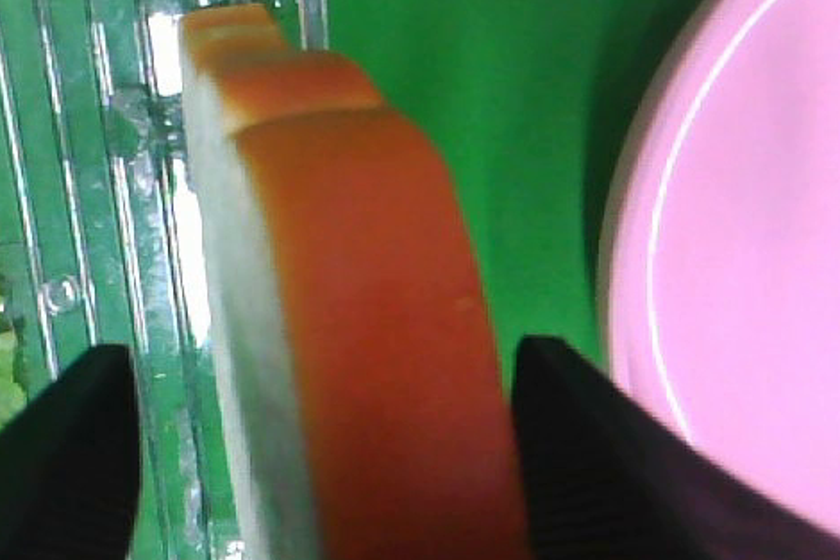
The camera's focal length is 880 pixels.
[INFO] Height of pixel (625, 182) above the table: 2.5 centimetres
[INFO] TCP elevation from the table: 9.2 centimetres
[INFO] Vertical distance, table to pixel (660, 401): 1.9 centimetres
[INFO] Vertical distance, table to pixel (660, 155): 2.0 centimetres
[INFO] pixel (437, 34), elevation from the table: 0.0 centimetres
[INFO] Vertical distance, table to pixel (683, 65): 2.9 centimetres
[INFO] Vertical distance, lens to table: 20.2 centimetres
